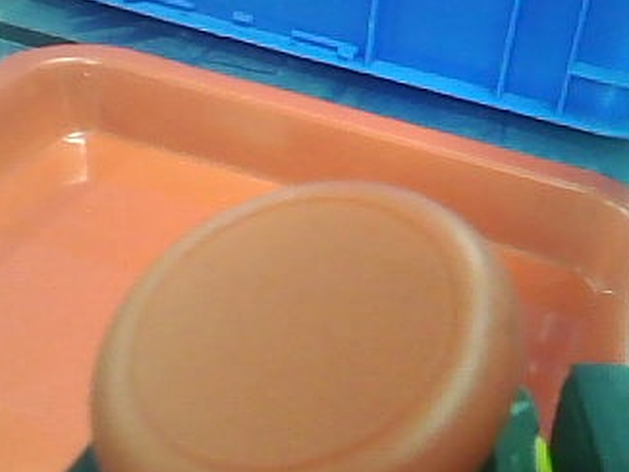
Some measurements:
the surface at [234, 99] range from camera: 368 mm
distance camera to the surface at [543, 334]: 313 mm
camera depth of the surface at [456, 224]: 86 mm
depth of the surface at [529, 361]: 302 mm
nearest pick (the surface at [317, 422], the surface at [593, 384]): the surface at [317, 422]
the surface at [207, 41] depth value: 478 mm
